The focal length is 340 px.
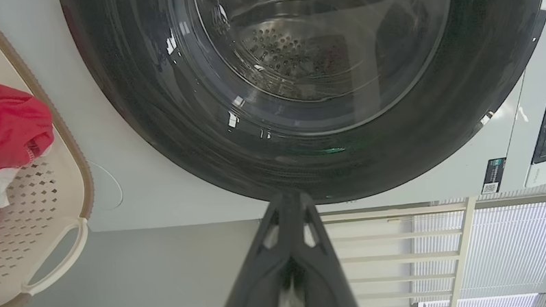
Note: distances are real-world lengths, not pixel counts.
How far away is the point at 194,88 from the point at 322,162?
20.2 cm

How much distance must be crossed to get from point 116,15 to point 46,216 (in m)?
0.296

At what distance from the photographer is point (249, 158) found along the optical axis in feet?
1.567

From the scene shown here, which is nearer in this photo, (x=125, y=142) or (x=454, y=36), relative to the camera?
(x=454, y=36)

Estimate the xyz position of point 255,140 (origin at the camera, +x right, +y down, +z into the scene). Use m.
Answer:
(-0.024, -0.019, 0.478)

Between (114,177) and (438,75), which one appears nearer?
(438,75)

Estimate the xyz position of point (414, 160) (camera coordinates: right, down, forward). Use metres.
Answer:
(0.183, 0.009, 0.411)

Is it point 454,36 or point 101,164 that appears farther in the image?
point 101,164

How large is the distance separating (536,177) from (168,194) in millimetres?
528

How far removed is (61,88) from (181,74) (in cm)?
17.0

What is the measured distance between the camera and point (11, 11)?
0.428 m

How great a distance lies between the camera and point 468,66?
344mm

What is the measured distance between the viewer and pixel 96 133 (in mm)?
487

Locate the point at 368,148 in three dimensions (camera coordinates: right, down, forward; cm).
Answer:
(13.3, -0.7, 44.6)

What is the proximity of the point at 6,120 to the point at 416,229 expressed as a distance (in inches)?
68.55

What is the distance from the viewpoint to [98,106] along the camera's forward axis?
18.38 inches

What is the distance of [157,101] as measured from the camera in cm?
42.2

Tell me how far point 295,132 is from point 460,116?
8.43 inches

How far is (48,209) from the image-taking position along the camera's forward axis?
1.572 feet

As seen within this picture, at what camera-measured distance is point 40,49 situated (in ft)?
1.456

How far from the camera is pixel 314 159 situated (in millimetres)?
480
